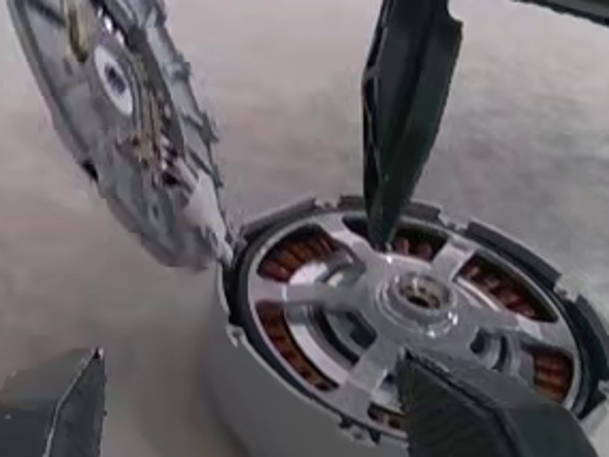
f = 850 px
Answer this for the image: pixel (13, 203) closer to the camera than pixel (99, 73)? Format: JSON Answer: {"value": false}
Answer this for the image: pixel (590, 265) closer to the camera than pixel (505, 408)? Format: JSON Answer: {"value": false}
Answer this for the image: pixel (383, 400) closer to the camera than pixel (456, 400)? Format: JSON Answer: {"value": false}
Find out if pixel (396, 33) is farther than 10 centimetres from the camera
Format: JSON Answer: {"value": true}
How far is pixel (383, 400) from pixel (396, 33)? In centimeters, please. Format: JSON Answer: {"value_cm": 9.1}
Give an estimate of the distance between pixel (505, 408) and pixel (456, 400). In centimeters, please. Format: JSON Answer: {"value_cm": 0.7}
